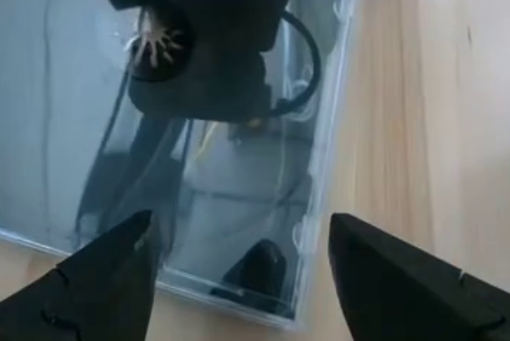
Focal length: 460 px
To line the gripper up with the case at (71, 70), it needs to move 5.1 cm to the left.
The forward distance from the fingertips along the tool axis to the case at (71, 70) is 4.5 cm.
